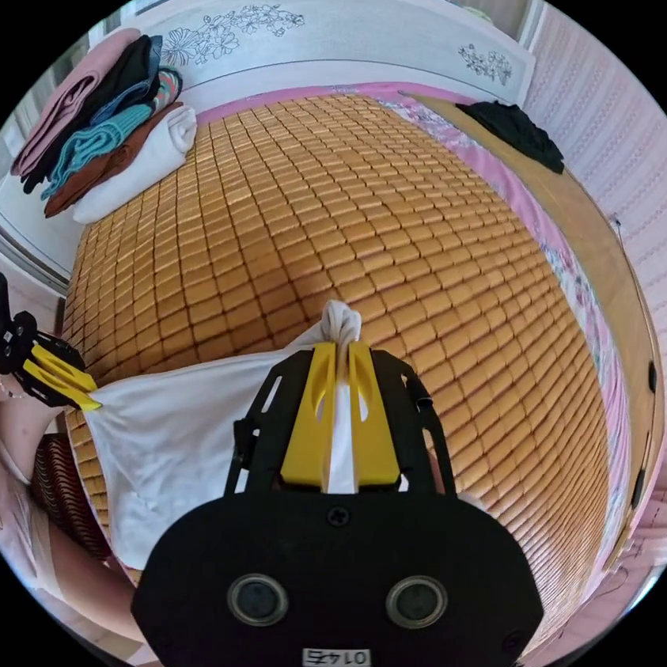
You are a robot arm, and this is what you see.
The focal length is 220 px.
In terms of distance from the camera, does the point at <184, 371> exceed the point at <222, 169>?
no
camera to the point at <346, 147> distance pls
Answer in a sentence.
The point at <346, 147> lies at roughly 12.4 inches from the camera.
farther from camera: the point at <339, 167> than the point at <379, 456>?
yes
